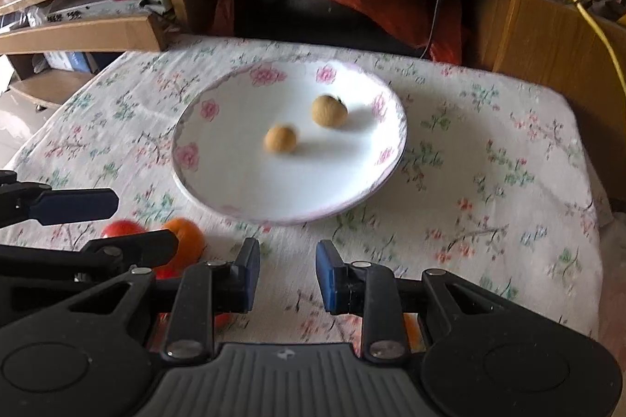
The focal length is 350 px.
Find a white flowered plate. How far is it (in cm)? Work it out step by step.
Pixel: (222, 164)
Opposite edges: (172, 141), (405, 141)
Size in pixels = 405 - 172 = 233 px
Actual size ~ 18.1 cm
Depth = focal length * actual size / size in pixels = 350 * 18.1 / 233 = 27.2 cm
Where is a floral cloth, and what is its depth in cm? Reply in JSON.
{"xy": [488, 196], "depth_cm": 23.0}
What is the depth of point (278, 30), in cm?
46.4
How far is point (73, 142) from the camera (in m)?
0.333
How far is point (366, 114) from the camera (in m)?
0.286
